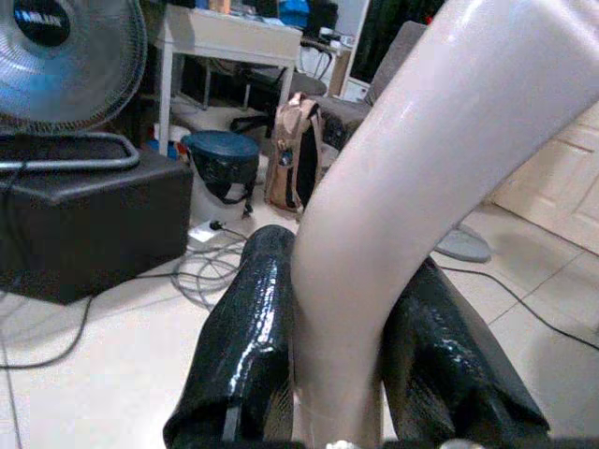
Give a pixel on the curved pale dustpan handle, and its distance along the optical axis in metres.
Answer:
(413, 196), 0.059 metres

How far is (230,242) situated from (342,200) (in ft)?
3.92

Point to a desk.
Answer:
[228, 37]

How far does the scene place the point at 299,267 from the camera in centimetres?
6.7

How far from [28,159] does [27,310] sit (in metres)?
0.34

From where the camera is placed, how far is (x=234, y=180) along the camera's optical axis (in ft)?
3.96

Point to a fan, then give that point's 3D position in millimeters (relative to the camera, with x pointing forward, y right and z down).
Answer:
[69,61], at (778, -474, -329)

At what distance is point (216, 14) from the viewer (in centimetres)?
113.9

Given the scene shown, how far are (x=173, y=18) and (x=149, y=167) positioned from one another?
0.46m

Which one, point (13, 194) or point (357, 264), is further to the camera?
point (13, 194)

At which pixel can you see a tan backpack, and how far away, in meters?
[296, 159], 1.394 meters

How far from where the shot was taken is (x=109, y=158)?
91.7 cm

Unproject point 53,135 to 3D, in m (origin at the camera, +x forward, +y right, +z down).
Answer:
(0.833, -0.543, -0.189)

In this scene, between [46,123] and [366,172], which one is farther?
[46,123]

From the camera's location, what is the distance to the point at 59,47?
75.6 cm

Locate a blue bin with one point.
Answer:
(223, 159)

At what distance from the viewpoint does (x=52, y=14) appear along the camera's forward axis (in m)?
0.72

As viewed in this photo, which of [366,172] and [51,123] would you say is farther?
[51,123]

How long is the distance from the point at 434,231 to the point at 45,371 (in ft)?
2.99

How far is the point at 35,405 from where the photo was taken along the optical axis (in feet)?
2.27

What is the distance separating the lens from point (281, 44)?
4.312 feet

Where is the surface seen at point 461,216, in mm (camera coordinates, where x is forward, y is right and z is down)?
(64, 28, -1)
